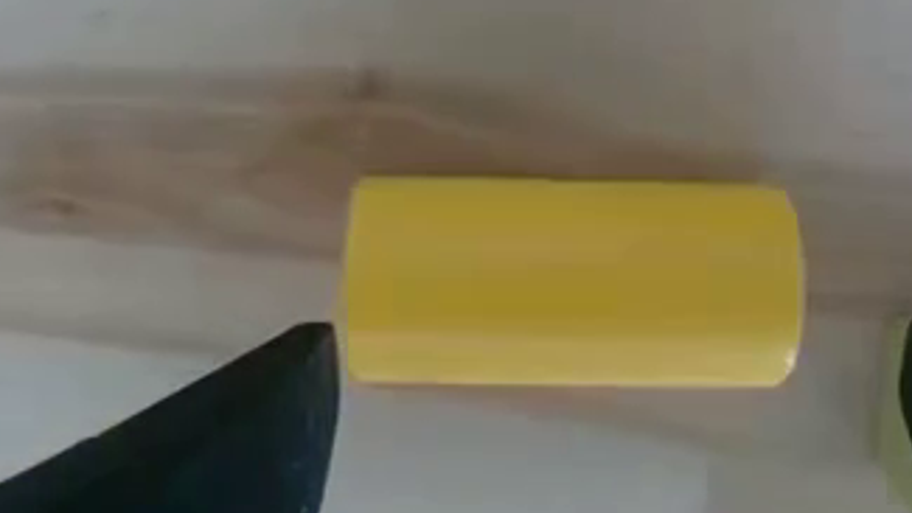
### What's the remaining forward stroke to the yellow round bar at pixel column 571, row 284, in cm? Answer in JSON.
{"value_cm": 1}

